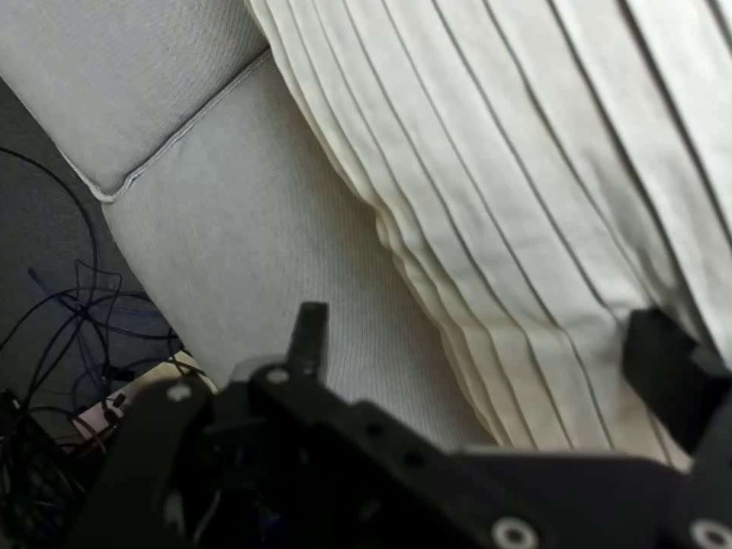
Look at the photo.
**Question:** At what distance from the camera does the point at (x=417, y=78) appear (m)?
**Answer:** 0.170 m.

**Question:** What distance is the point at (x=630, y=24) from the camera at (m)?
**Answer:** 0.136 m.

**Question:** Depth to the point at (x=720, y=152), please. Give it in m.
**Answer:** 0.133 m.

**Question:** Which has more distance from the camera: the point at (x=505, y=508) or the point at (x=213, y=307)?
**Answer:** The point at (x=213, y=307).

**Question:** Which is at less depth: the point at (x=710, y=40) or the point at (x=571, y=362)?
**Answer:** The point at (x=710, y=40).

